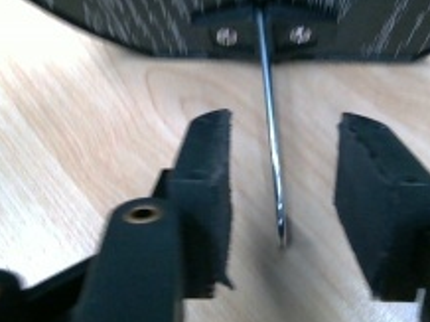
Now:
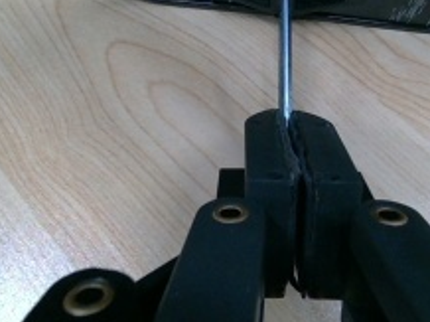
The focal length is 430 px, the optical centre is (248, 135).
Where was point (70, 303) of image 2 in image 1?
on the gripper
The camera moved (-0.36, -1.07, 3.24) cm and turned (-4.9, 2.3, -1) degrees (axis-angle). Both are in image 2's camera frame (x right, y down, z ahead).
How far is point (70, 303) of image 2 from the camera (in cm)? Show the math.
Same point in image 1: it moves with the camera, so can't triangulate
Estimated depth: about 5.7 cm
